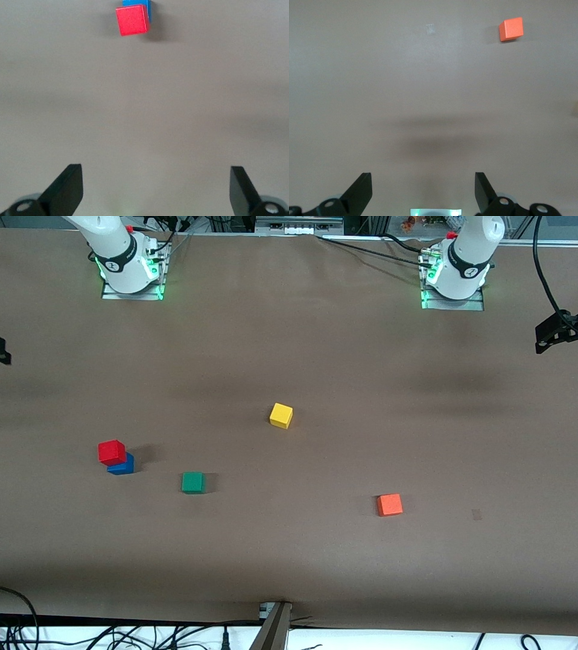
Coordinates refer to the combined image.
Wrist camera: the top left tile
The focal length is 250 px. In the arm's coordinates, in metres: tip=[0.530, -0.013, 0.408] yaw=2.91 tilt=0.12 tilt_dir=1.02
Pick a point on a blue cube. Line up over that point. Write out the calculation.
Blue cube: at (139, 2)
Spot straight below the gripper: (175, 66)
Gap right in the picture ≈ -0.066 m
Gap up in the picture ≈ 0.133 m
Picture right, in the arm's axes = (cos(yaw), sin(yaw)) = (cos(2.91), sin(2.91)) = (-0.973, 0.230)
Picture up, in the arm's axes = (-sin(yaw), cos(yaw)) = (-0.230, -0.973)
Move = gap right * picture right + gap up * picture up = -0.066 * (-0.973, 0.230) + 0.133 * (-0.230, -0.973) = (0.034, -0.145) m
Goal = tip + move = (0.530, -0.013) + (0.034, -0.145) = (0.564, -0.158) m
Distance to move = sqrt(0.034^2 + (-0.145)^2) = 0.149 m
Lined up before the move (within 0.02 m)? 0.149 >= 0.02, so no
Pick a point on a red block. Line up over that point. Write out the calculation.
Red block: at (133, 20)
Spot straight below the gripper: (175, 66)
Gap right in the picture ≈ -0.071 m
Gap up in the picture ≈ 0.100 m
Picture right, in the arm's axes = (cos(yaw), sin(yaw)) = (cos(2.91), sin(2.91)) = (-0.973, 0.230)
Picture up, in the arm's axes = (-sin(yaw), cos(yaw)) = (-0.230, -0.973)
Move = gap right * picture right + gap up * picture up = -0.071 * (-0.973, 0.230) + 0.100 * (-0.230, -0.973) = (0.046, -0.114) m
Goal = tip + move = (0.530, -0.013) + (0.046, -0.114) = (0.576, -0.127) m
Distance to move = sqrt(0.046^2 + (-0.114)^2) = 0.123 m
Lined up before the move (within 0.02 m)? 0.123 >= 0.02, so no
